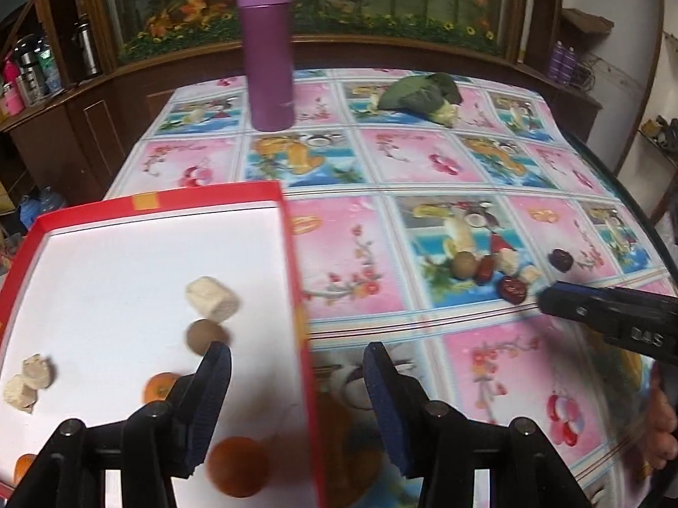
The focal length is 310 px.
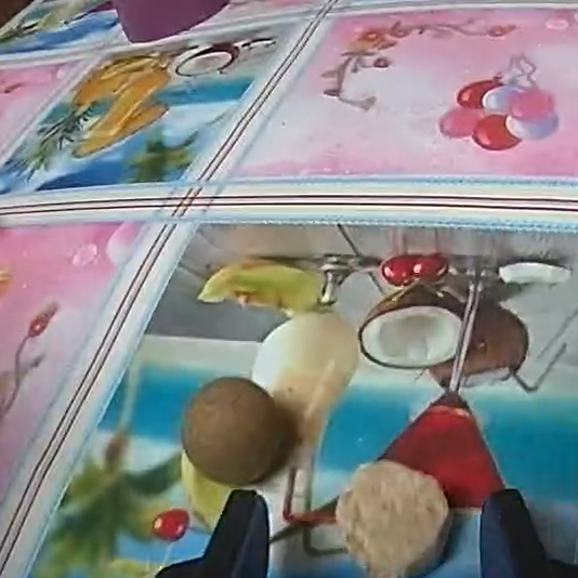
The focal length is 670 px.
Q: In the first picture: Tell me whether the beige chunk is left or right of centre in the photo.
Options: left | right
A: left
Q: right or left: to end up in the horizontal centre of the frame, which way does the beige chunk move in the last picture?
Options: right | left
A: left
